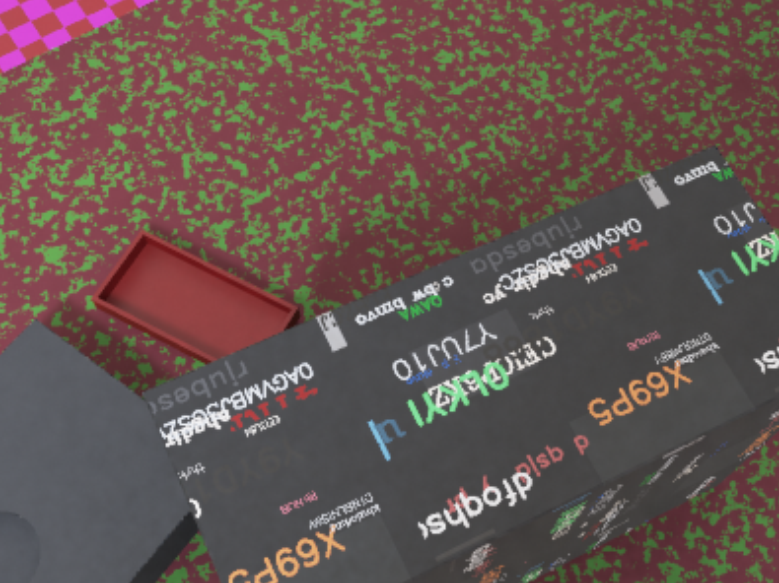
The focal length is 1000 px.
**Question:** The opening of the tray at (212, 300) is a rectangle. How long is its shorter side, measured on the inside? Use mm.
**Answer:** 36

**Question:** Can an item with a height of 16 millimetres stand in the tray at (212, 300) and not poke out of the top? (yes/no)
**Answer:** no

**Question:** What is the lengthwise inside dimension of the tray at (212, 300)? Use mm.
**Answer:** 80

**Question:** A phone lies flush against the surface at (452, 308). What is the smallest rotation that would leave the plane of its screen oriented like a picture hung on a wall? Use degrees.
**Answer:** 90

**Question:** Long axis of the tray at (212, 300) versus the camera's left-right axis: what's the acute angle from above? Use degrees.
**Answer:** 29

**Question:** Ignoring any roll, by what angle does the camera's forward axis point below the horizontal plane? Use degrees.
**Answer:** 65

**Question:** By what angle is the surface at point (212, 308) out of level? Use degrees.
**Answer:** 0

